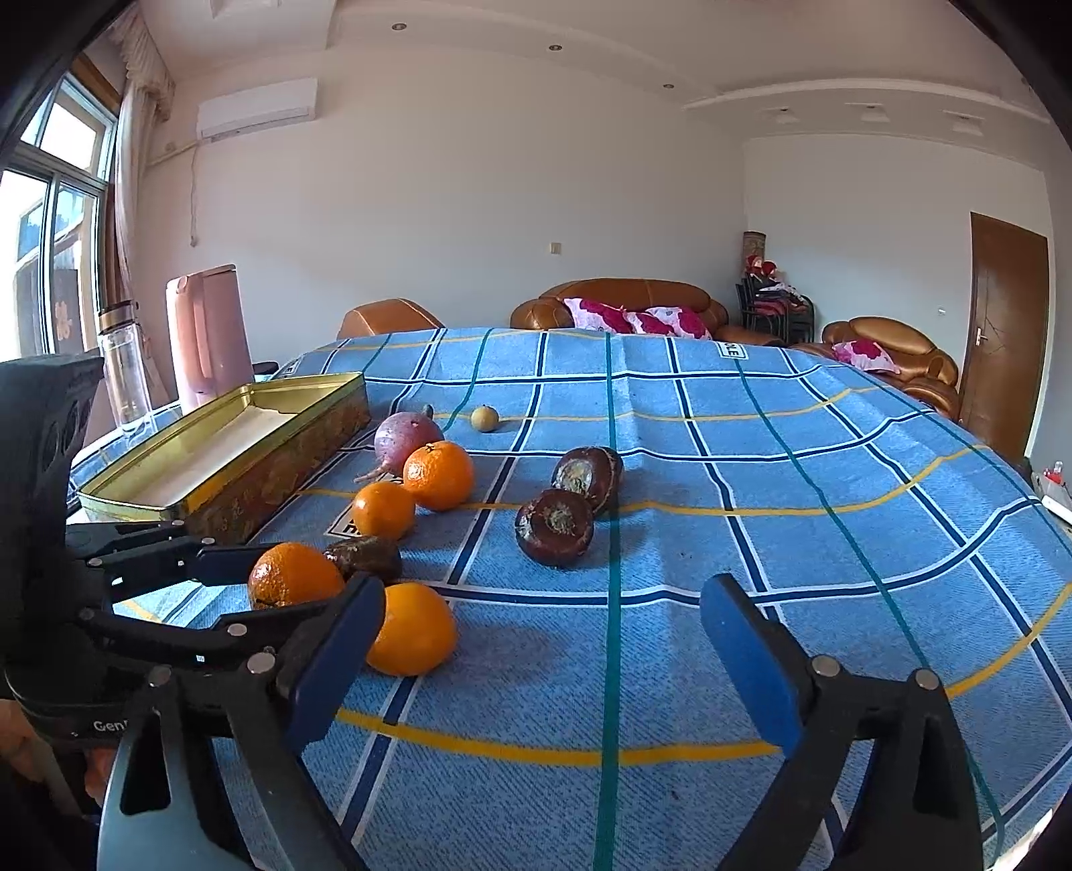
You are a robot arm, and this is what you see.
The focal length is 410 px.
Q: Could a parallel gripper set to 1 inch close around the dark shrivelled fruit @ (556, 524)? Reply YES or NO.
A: NO
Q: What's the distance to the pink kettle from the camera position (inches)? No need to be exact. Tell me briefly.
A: Approximately 17 inches.
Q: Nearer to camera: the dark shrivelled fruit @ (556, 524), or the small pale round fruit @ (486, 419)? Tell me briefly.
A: The closer one is the dark shrivelled fruit.
